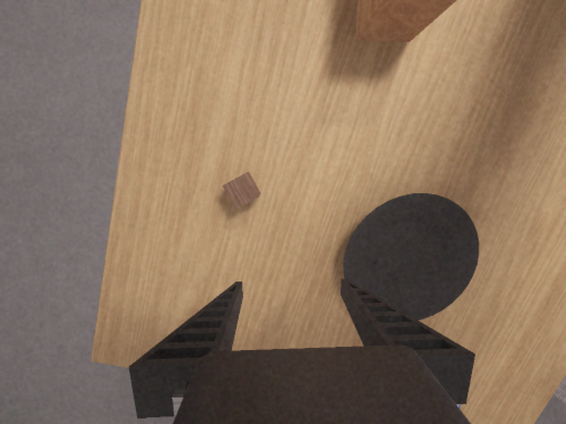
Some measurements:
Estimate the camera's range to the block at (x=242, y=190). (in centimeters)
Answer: 19.7cm
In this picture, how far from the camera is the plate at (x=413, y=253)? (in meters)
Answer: 0.241m
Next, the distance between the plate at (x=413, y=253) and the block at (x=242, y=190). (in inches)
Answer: 7.7in
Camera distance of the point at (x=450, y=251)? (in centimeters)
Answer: 23.8cm
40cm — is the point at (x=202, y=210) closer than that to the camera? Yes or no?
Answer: Yes
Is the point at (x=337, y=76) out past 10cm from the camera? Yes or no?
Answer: Yes
